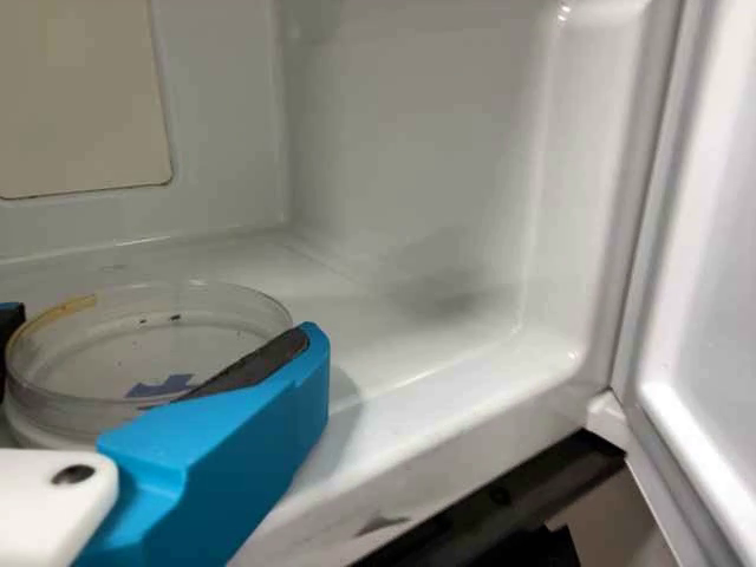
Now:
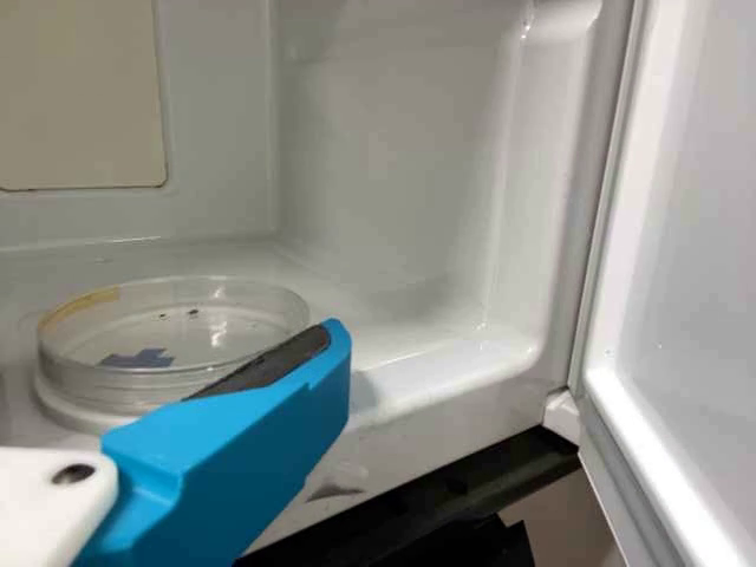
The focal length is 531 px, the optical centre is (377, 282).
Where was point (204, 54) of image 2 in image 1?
[210, 115]
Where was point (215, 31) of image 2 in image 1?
[220, 92]
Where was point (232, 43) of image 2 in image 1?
[236, 102]
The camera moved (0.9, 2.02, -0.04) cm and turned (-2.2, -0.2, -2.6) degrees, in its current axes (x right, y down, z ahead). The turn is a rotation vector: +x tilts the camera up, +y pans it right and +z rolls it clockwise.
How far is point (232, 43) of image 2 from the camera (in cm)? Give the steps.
Match in image 1: (236, 102)
Lens distortion: small
With the camera's turn undone = (236, 102) rotated by (2.2, 0.2, 2.6) degrees = (245, 73)
Shift in y = 73 − 43 = 30 px
Pixels from centre = 73 − 282 = -209 px
Depth = (focal length × move down − pixels from centre × move ahead) / shift = (531 × 2.02 − (-209) × (-0.04)) / 30 = (1072.62 − 8.36) / 30 = 1064.26 / 30 = 35.5 cm
